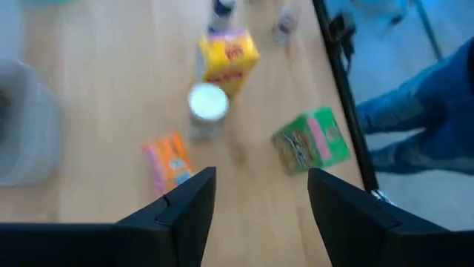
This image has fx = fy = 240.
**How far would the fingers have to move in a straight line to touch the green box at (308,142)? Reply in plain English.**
It measures 20.9 centimeters.

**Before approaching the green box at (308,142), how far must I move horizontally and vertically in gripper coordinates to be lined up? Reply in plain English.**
You'd move 7.7 centimeters right and 5.5 centimeters down.

